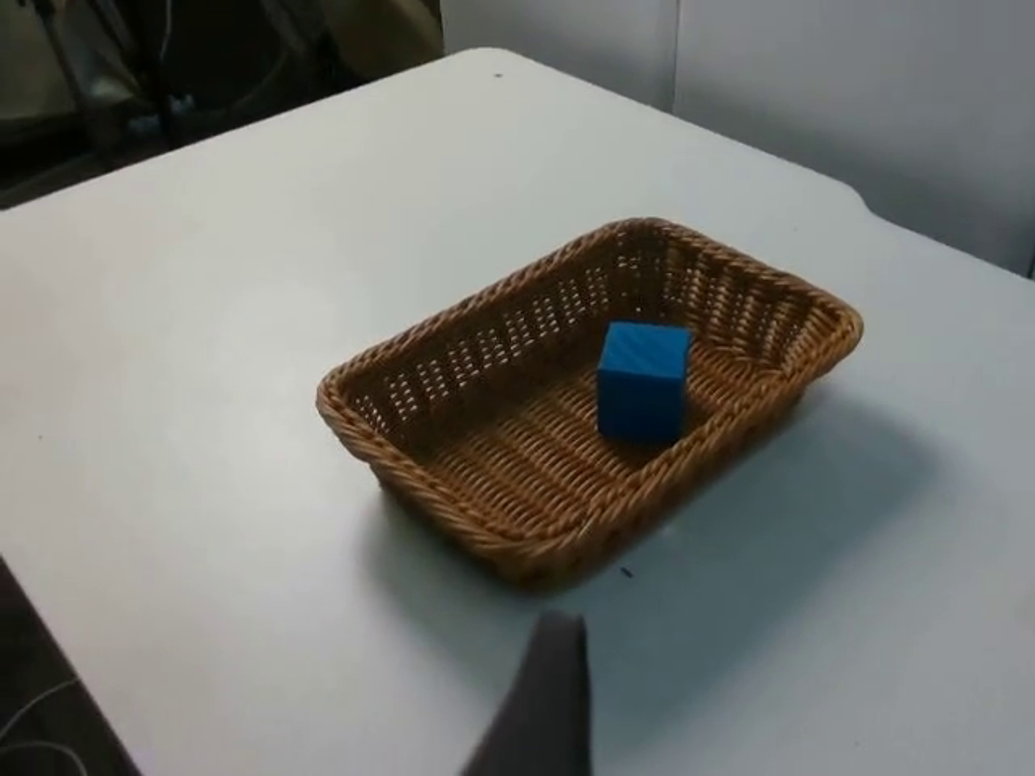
In reality, the larger of the basket located at (439, 487) and the blue cube located at (646, 383) is the basket.
Left/right direction to push the blue cube located at (646, 383) to the basket located at (439, 487): left.
